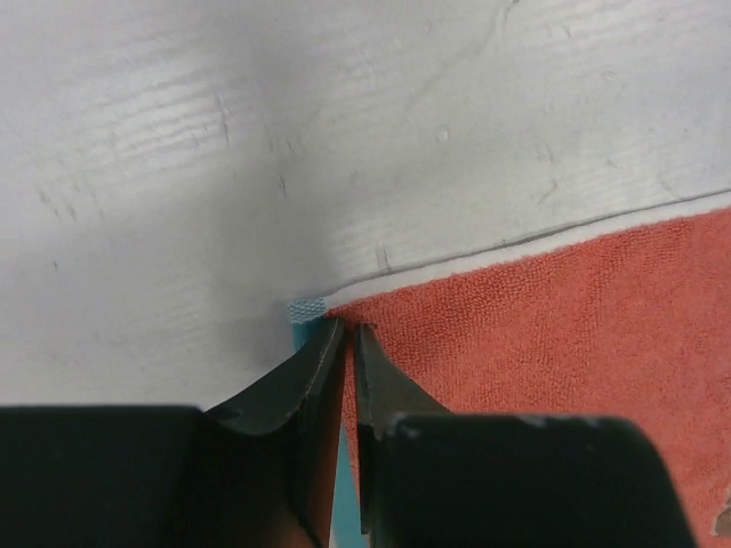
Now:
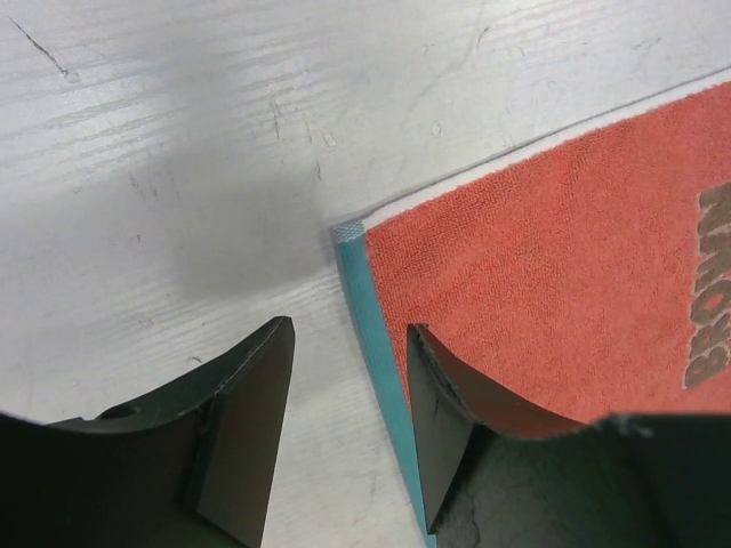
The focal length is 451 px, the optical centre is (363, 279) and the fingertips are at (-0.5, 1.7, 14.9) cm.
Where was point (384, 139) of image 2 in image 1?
[372, 148]
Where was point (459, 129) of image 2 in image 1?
[476, 135]
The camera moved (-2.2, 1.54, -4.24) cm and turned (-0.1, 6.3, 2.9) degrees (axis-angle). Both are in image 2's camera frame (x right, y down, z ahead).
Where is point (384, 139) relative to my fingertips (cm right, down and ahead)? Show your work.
Match in image 1: (372, 148)
Lens distortion: small
Corrected for the turn = (372, 148) rotated by (0.1, -6.3, -2.9) degrees = (316, 148)
Shift in x = 316 − 384 = -68 px
Pixels from centre = 316 − 363 = -47 px
Depth = (focal length × move right − pixels from centre × move ahead) ÷ shift = (451 × (-2.2) − (-47) × (-4.24)) ÷ (-68) = (-992.2 − 199.28) ÷ (-68) = -1191.48 ÷ (-68) = 17.5 cm
Right of the camera = (x − centre x) × depth ÷ focal length = (384 − 363) × 17.5 ÷ 451 = 0.8 cm
Down from the camera = (y − centre y) × depth ÷ focal length = (139 − 279) × 17.5 ÷ 451 = -5.4 cm
Offset = (right, down, depth) − fingertips = (0.8, -5.4, 17.5) − (-0.5, 1.7, 14.9) = (1.3, -7.1, 2.6) cm
Between the fingers? no
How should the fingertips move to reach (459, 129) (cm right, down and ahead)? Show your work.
Match in image 1: (476, 135)
Lens distortion: small
Corrected for the turn = (476, 135) rotated by (0.1, -6.3, -2.9) degrees = (417, 133)
Shift in x = 417 − 459 = -42 px
Pixels from centre = 417 − 363 = 54 px
Depth = (focal length × move right − pixels from centre × move ahead) ÷ shift = (451 × (-2.2) − 54 × (-4.24)) ÷ (-42) = (-992.2 − (-228.96)) ÷ (-42) = -763.24 ÷ (-42) = 18.2 cm
Right of the camera = (x − centre x) × depth ÷ focal length = (459 − 363) × 18.2 ÷ 451 = 3.9 cm
Down from the camera = (y − centre y) × depth ÷ focal length = (129 − 279) × 18.2 ÷ 451 = -6.1 cm
Offset = (right, down, depth) − fingertips = (3.9, -6.1, 18.2) − (-0.5, 1.7, 14.9) = (4.4, -7.8, 3.3) cm
Between the fingers? no
